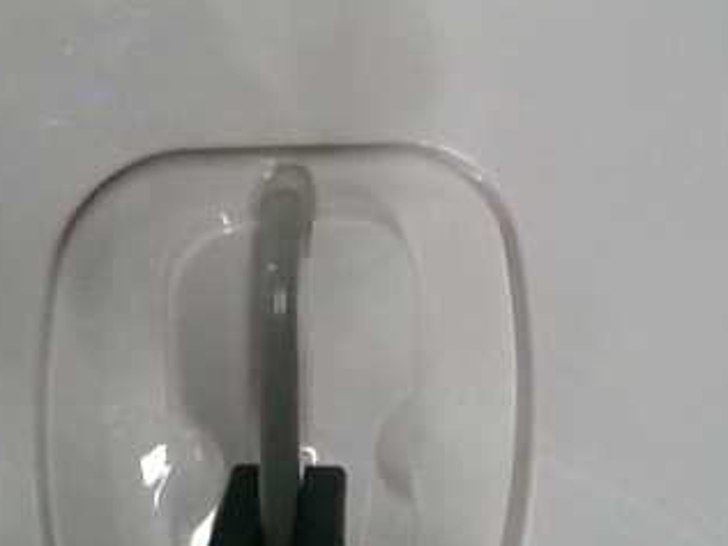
Is the surface at (404, 286) or is the surface at (471, 353) the farther one from the camera? The surface at (471, 353).
At what distance from the camera does the surface at (314, 289) appear? 236mm.
Which has more distance from the camera: the surface at (226, 296) or the surface at (148, 192)? The surface at (148, 192).
How far away from the viewer does the surface at (351, 339) sit? 238mm.
Distance of the surface at (282, 420) from the lens? 164mm.
